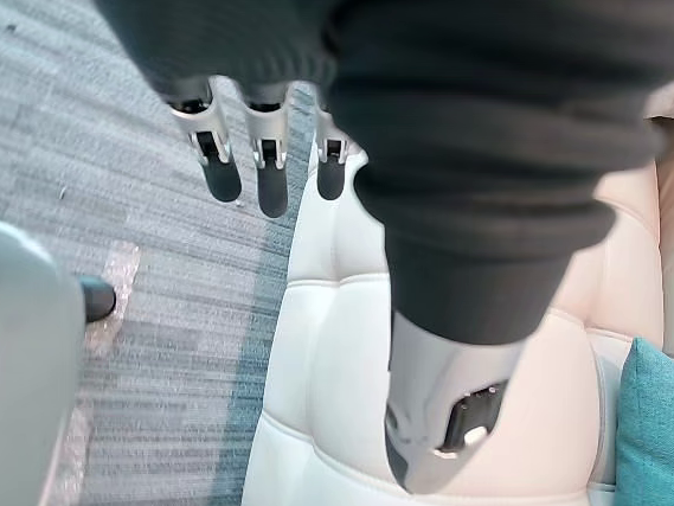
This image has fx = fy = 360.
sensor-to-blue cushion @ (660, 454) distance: 37 centimeters
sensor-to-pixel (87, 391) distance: 47 centimeters
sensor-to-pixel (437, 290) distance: 6 centimeters
